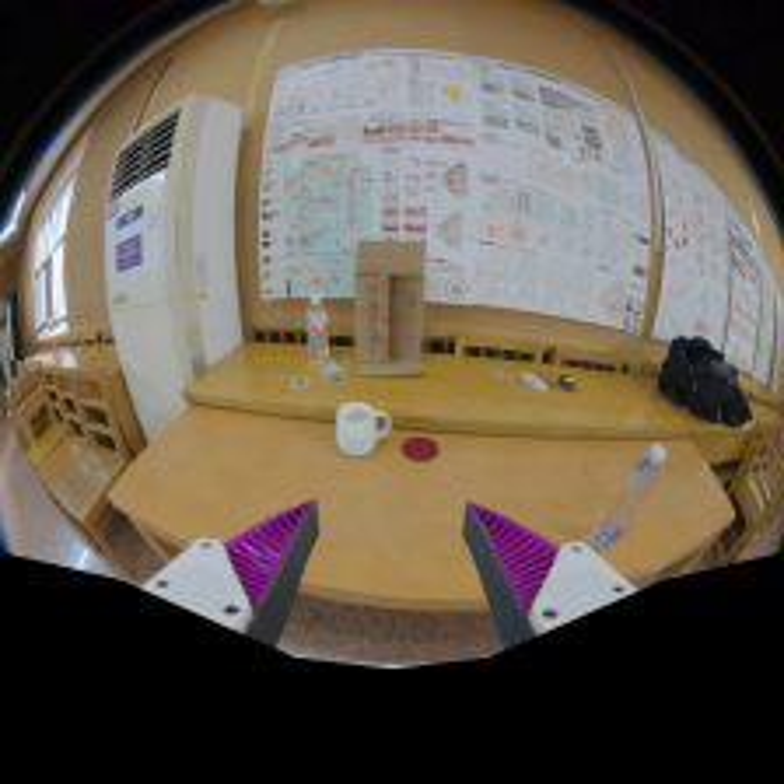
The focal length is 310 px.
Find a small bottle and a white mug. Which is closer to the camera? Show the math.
Small bottle: pixel (631, 498), depth ≈ 36.9 cm
White mug: pixel (358, 428), depth ≈ 63.9 cm
Depths: 36.9 < 63.9
Answer: small bottle
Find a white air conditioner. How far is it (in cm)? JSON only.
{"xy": [169, 215], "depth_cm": 62.8}
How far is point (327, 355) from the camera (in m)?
1.03
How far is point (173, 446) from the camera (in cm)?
65.2
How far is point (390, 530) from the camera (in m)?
0.51
